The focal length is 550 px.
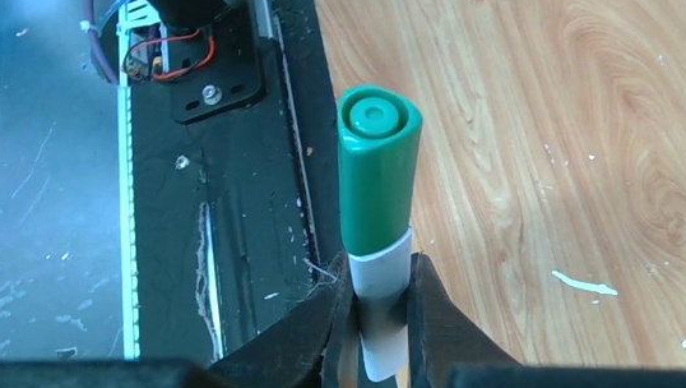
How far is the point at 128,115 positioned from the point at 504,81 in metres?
0.274

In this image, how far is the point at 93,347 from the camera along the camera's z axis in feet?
1.188

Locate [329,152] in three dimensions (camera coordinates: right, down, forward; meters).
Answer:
(-0.008, -0.027, 0.363)

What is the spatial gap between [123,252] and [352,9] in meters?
0.228

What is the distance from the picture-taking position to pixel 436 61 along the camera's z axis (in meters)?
0.355

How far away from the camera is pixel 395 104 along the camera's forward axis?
7.6cm

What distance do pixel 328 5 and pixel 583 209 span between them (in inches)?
9.21

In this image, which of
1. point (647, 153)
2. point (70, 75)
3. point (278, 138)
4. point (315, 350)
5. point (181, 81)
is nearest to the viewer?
point (315, 350)

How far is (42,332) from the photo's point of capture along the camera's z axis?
0.379 metres

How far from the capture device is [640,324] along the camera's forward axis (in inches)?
10.15

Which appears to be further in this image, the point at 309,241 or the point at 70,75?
the point at 70,75

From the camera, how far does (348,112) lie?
0.075 m

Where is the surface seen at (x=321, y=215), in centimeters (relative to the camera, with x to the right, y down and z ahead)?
(-1.2, 1.3, 34.7)

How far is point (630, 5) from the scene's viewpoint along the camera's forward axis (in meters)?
0.321

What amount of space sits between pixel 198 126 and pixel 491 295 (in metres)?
0.234

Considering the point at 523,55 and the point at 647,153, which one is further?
the point at 523,55

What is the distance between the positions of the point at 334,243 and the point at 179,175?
0.411 ft

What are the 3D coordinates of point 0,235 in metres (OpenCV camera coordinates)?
(-0.244, 0.030, 0.425)

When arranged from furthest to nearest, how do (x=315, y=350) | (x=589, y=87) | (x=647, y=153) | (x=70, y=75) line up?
(x=70, y=75) → (x=589, y=87) → (x=647, y=153) → (x=315, y=350)

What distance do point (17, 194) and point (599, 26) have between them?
0.426 metres

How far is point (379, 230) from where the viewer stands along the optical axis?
3.63 inches

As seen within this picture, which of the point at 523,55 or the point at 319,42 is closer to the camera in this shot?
the point at 523,55

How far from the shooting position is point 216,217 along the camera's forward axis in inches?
14.45
